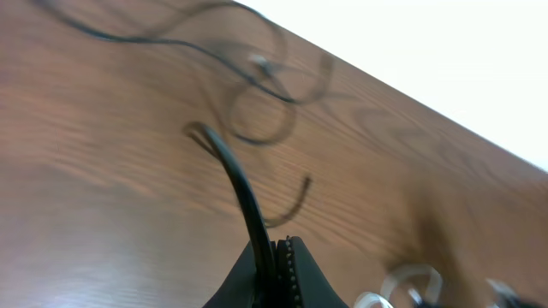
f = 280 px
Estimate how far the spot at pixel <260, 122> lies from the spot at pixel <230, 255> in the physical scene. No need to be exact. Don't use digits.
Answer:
two hundred ten millimetres
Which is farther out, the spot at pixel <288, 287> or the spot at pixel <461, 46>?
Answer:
the spot at pixel <461, 46>
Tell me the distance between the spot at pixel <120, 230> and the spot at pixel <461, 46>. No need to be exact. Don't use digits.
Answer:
five hundred ninety millimetres
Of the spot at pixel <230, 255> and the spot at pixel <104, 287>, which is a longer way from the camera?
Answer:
the spot at pixel <230, 255>
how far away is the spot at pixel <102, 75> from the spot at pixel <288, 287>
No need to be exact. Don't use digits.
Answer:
four hundred eight millimetres
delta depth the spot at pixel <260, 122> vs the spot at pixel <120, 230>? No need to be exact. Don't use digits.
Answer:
one hundred ten millimetres
